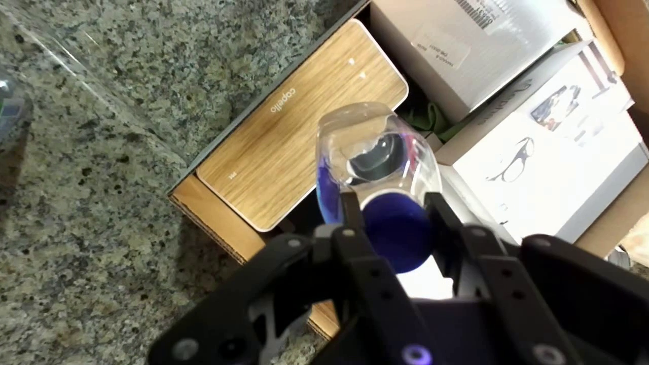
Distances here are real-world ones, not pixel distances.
A straight line from pixel (95,226) to pixel (117,313) would be 96mm long.
The depth of the held cap at pixel (398,233) is 146mm.
The range from the camera to pixel (395,313) is 82mm.
From the held cap at pixel (398,233) to pixel (210,320) it is 82mm.
Pixel (117,313) appears at a camera distance of 390mm.
Pixel (244,218) sits deeper in the scene than pixel (210,320), by 268mm.
